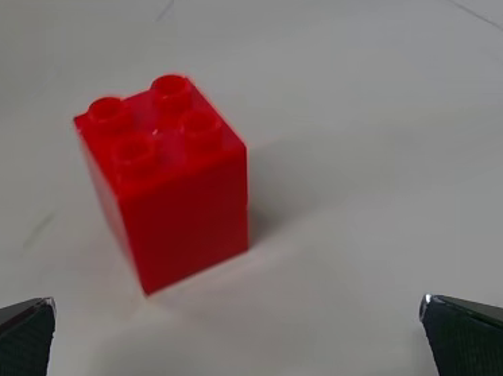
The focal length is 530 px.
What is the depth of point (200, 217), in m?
0.129
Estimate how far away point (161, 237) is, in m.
0.128
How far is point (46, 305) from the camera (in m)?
0.097
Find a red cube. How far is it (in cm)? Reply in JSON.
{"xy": [166, 161], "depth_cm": 12.1}
